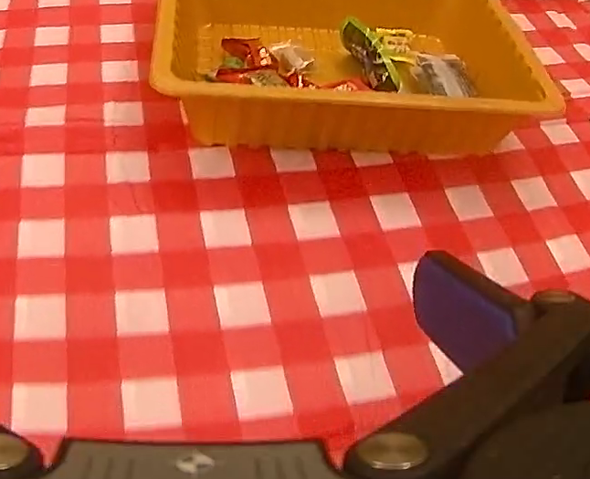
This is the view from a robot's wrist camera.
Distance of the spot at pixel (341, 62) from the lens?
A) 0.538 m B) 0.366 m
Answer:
A
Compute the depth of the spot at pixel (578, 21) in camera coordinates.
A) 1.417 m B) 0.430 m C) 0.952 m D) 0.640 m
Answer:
D
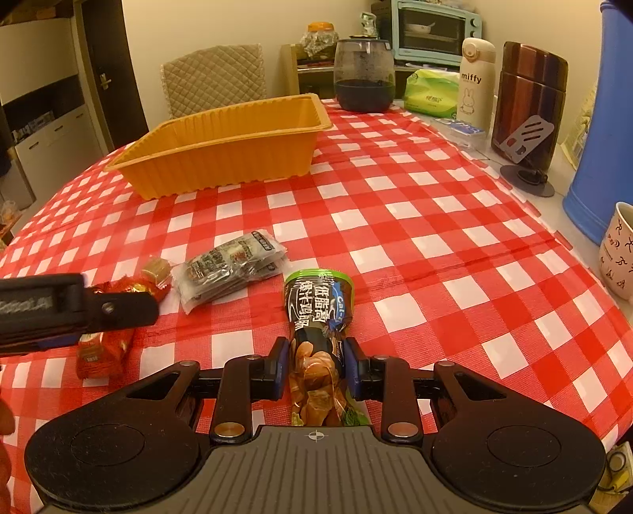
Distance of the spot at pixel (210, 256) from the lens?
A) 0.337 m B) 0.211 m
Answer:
B
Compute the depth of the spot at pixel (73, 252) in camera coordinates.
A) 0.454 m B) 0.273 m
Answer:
B
